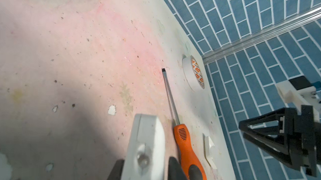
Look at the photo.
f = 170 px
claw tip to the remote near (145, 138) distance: 2.1 centimetres.
